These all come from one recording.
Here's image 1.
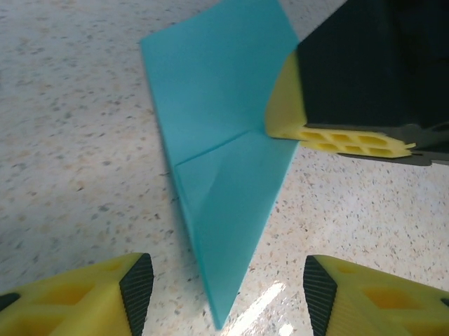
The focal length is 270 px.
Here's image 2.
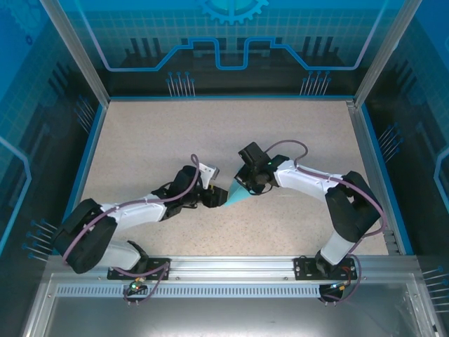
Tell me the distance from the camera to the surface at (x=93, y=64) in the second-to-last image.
Approximately 173 millimeters
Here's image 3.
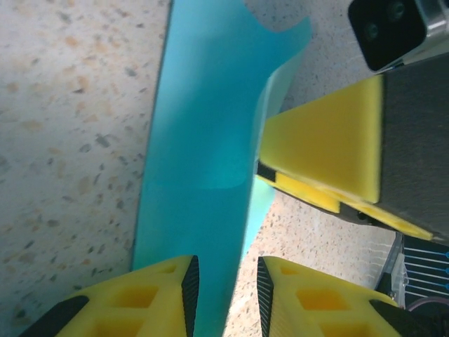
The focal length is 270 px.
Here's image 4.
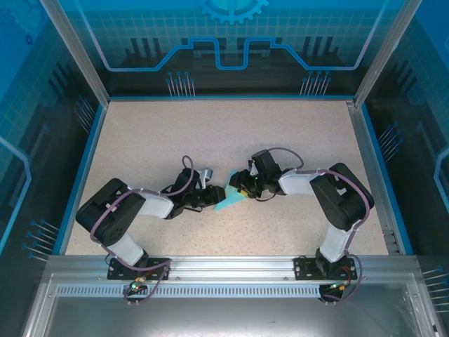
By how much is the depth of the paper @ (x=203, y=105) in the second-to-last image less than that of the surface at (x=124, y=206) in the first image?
32 millimeters
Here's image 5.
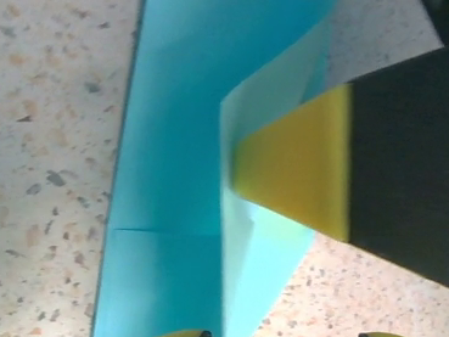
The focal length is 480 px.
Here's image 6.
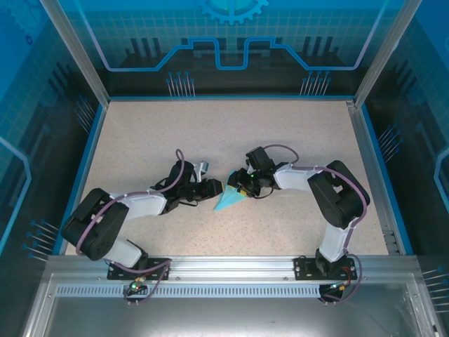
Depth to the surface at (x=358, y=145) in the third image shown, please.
Approximately 76 millimeters
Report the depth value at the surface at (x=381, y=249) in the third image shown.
Approximately 441 millimeters
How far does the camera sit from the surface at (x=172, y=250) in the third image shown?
Approximately 107 millimeters
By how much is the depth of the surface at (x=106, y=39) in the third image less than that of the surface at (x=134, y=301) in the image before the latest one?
52 millimeters
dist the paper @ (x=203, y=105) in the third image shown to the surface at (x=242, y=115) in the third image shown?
Approximately 27 millimeters
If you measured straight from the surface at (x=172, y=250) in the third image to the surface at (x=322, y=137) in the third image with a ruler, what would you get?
Approximately 70 millimeters
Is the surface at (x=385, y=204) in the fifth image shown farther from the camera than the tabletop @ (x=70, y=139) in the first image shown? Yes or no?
No
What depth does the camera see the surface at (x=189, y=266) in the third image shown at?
Approximately 79 millimeters
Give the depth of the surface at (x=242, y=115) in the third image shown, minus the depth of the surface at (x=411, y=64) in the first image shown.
53 millimeters
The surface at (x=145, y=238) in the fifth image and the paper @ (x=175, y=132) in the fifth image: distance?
Approximately 34 millimeters
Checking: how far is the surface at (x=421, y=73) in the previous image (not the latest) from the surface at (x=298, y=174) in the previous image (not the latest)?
Approximately 36 millimeters
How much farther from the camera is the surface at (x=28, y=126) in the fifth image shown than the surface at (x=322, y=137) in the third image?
38 millimeters
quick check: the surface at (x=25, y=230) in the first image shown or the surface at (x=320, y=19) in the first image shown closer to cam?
The surface at (x=25, y=230) in the first image shown
